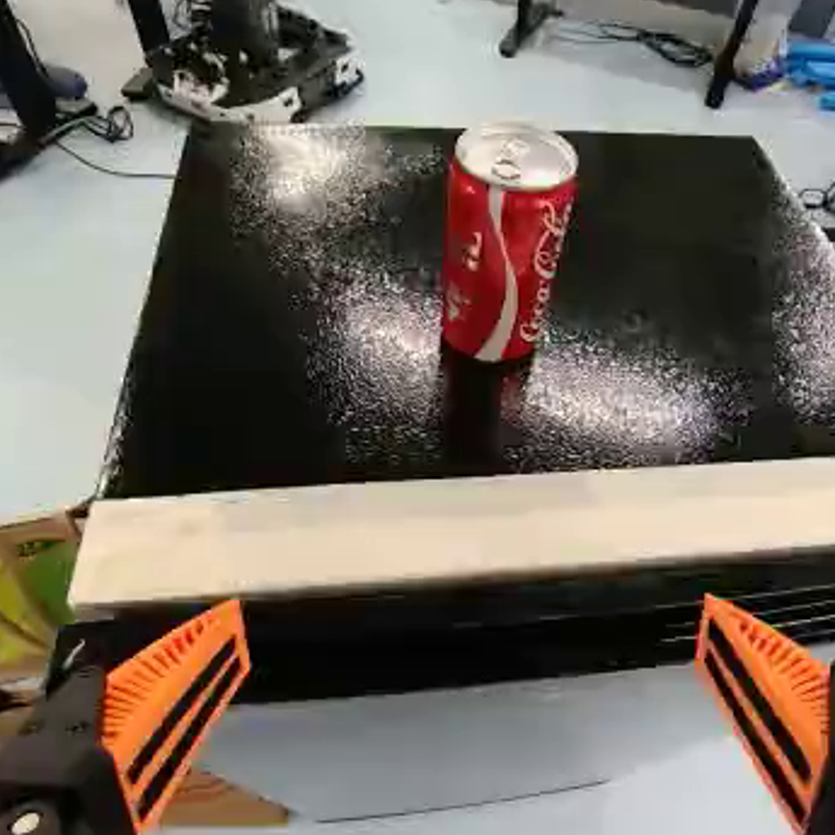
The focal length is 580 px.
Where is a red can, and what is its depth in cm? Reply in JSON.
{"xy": [509, 173], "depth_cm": 25.1}
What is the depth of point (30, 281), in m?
1.466
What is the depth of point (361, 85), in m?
2.170
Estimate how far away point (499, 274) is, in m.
0.283
